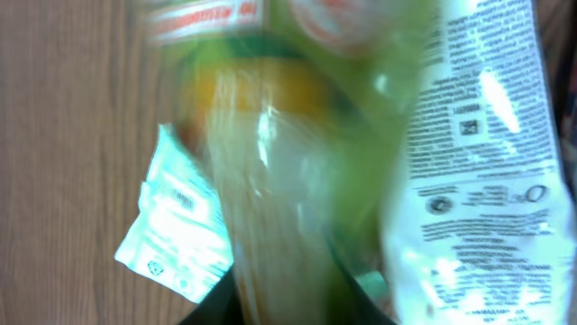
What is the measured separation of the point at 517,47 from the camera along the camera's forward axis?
0.292ft

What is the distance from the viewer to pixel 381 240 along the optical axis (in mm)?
111

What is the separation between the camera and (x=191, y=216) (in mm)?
155

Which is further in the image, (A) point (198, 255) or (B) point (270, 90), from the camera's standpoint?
(A) point (198, 255)

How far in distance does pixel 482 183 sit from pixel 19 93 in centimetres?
26.5

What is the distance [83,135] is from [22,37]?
69 mm

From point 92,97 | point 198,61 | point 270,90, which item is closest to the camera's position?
point 270,90

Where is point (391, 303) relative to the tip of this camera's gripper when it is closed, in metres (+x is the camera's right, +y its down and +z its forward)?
(0.043, 0.023, 0.024)

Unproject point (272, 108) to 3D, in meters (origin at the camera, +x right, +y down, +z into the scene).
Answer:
(-0.004, -0.016, 0.088)

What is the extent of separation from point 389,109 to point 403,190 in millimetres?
28

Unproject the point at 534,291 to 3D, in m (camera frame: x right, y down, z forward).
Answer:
(0.090, 0.047, 0.105)

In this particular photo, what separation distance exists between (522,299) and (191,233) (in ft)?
0.485

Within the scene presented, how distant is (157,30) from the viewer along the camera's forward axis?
153mm

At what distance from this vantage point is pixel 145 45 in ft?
0.516

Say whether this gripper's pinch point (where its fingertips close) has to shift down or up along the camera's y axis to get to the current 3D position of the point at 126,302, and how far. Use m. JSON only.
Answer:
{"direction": "down", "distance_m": 0.070}

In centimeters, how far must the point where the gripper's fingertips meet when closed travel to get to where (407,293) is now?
5.6

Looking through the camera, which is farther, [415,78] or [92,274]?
[92,274]

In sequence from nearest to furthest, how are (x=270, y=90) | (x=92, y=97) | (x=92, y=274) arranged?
(x=270, y=90) < (x=92, y=97) < (x=92, y=274)

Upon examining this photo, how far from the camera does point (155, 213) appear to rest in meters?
0.163

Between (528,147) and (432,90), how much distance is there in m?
0.035

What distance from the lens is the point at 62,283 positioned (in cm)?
23.1

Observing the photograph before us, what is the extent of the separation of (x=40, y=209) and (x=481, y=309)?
280mm

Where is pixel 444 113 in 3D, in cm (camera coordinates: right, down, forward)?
(5.0, -1.5, 9.2)

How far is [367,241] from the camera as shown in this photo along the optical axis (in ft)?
0.371

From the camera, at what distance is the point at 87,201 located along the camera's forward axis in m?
0.200

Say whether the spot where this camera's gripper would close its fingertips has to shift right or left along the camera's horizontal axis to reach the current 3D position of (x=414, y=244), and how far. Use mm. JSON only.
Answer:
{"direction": "right", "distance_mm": 48}

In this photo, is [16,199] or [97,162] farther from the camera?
[16,199]
